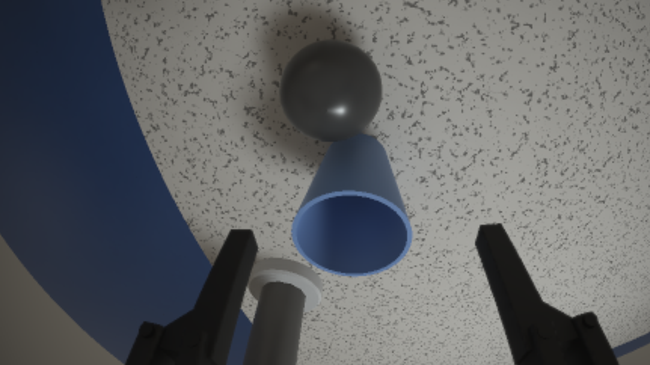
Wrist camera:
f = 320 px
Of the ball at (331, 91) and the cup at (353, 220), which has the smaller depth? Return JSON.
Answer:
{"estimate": "ball"}
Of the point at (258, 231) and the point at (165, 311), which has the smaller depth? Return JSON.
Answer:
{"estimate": "point at (258, 231)"}
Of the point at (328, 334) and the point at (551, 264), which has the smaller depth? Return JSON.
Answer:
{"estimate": "point at (551, 264)"}
